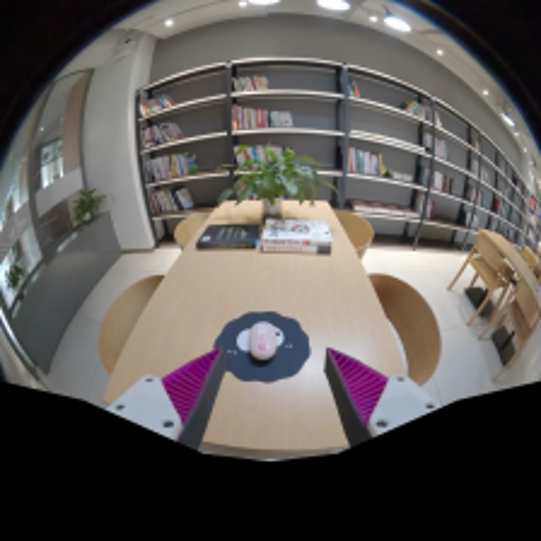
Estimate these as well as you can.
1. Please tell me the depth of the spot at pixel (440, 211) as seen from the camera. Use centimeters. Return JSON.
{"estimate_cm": 220.6}
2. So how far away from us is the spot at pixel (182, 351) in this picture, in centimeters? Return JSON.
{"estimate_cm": 44.6}
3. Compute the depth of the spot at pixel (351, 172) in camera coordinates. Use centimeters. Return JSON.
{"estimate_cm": 196.8}
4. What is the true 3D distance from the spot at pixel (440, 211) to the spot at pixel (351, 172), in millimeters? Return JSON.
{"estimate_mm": 1631}
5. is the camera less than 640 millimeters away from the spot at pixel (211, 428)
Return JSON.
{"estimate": true}
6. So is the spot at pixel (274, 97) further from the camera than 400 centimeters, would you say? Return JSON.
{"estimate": false}
